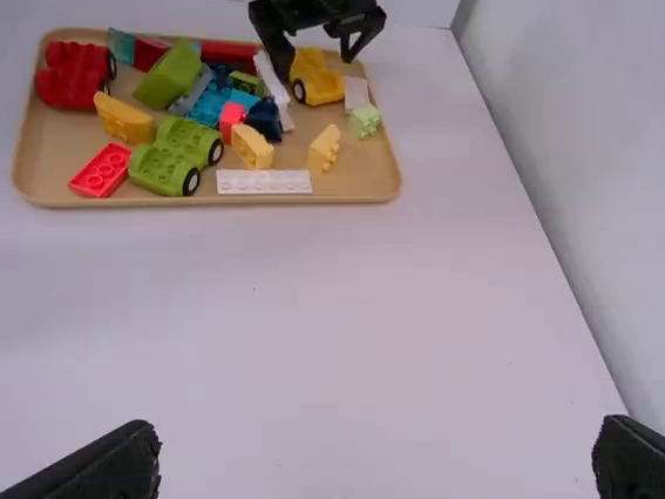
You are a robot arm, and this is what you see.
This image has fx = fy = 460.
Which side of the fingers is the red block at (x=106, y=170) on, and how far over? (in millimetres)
Left 259 mm.
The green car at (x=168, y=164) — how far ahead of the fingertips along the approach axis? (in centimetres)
36.8 cm.
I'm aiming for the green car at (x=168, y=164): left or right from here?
Left.
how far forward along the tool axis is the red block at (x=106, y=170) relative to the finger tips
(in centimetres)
36.1 cm.
